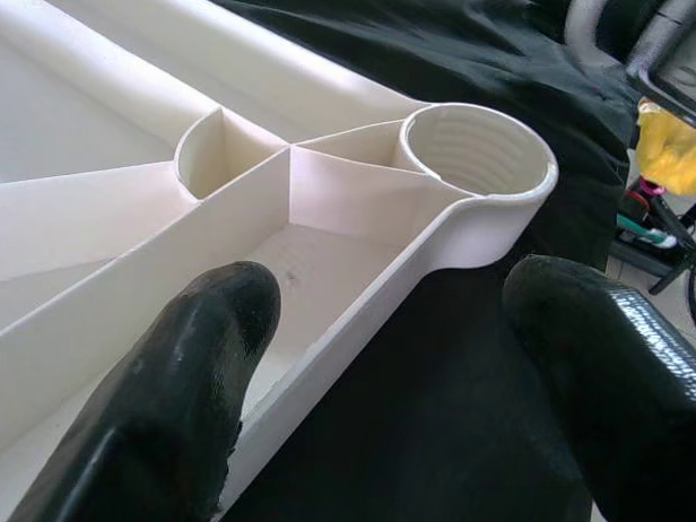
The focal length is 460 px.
Looking at this photo, what's the depth of the spot at column 442, row 189?
(1) 9.7 cm (2) 14.5 cm
Answer:
2
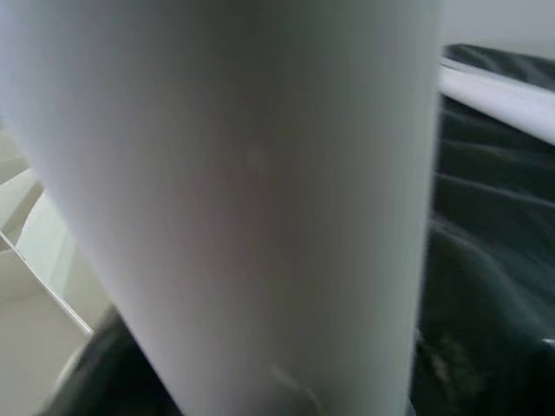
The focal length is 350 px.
Looking at this photo, what's the depth of the spot at column 54, row 101?
(1) 3.0 cm (2) 5.2 cm
Answer:
2
